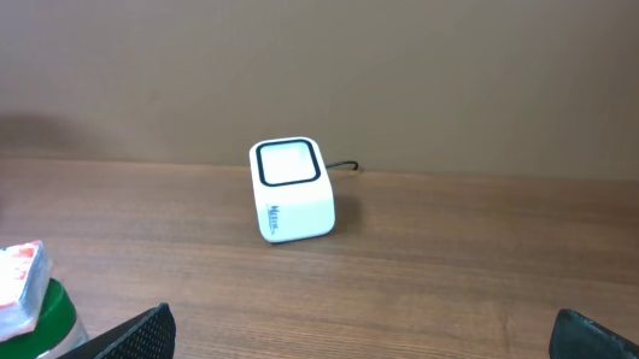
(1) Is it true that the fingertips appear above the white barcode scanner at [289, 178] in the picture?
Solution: No
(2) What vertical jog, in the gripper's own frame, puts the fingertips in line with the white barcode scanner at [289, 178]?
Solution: 0.115 m down
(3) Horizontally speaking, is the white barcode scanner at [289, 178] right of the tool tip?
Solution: No
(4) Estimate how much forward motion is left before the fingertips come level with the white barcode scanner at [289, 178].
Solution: 0.353 m
